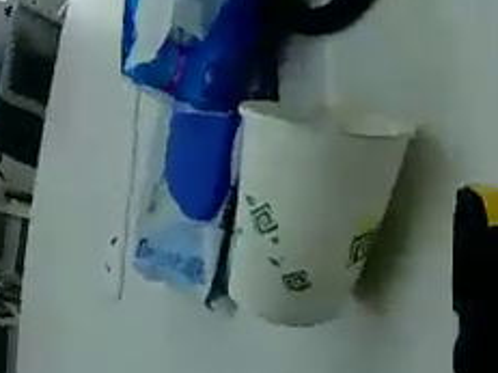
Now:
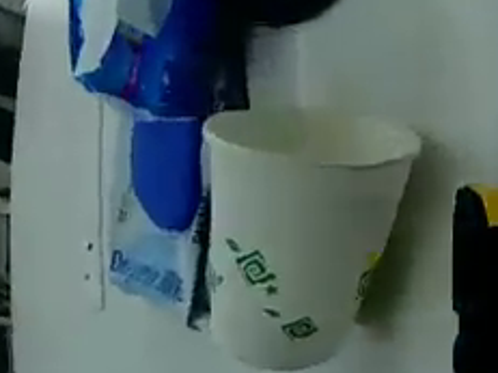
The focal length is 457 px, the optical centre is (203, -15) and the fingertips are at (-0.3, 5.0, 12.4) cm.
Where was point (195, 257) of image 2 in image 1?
[219, 242]
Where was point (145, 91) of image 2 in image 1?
[188, 87]
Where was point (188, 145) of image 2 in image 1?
[222, 139]
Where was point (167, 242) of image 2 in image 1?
[193, 231]
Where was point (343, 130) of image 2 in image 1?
[354, 119]
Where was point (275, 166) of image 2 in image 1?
[288, 129]
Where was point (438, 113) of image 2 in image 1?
[446, 116]
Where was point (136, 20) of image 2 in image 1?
[187, 23]
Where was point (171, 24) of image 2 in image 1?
[217, 28]
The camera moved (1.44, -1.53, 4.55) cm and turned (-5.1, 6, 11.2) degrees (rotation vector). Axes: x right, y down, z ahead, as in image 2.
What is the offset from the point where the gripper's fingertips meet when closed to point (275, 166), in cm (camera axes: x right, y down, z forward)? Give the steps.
In image 1: (288, 129)
Lens distortion: large, but it mostly cancels out here
Without the rotation = (288, 129) rotated by (5.1, -6, -11.2) degrees = (260, 70)
Parallax in y = 70 − 166 = -96 px
Pixels from centre = 70 − (-15) = 85 px
Depth = (focal length × move down − pixels from centre × move ahead) / parallax = (457 × (-1.53) − 85 × 4.55) / (-96) = (-699.21 − 386.75) / (-96) = -1085.96 / (-96) = 11.3 cm
Right of the camera ≈ 1.9 cm
Down from the camera ≈ 4.8 cm
Offset = (right, down, depth) − fingertips = (1.9, 4.8, 11.3) − (-0.3, 5.0, 12.4) = (2.2, -0.2, -1.1) cm
If I closed now, would that point be between the fingertips? maybe
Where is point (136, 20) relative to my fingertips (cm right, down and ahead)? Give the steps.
In image 1: (187, 23)
Lens distortion: small
Without the rotation = (187, 23) rotated by (5.1, -6, -11.2) degrees = (143, -10)
Parallax in y = -10 − 20 = -30 px
Pixels from centre = -10 − (-15) = 5 px
Depth = (focal length × move down − pixels from centre × move ahead) / parallax = (457 × (-1.53) − 5 × 4.55) / (-30) = (-699.21 − 22.75) / (-30) = -721.96 / (-30) = 24.1 cm
Right of the camera = (x − centre x) × depth / focal length = (136 − 203) × 24.1 / 457 = -3.5 cm
Down from the camera = (y − centre y) × depth / focal length = (20 − (-15)) × 24.1 / 457 = 1.8 cm
Offset = (right, down, depth) − fingertips = (-3.5, 1.8, 24.1) − (-0.3, 5.0, 12.4) = (-3.2, -3.2, 11.7) cm
If I closed now, would that point be between the fingertips? no
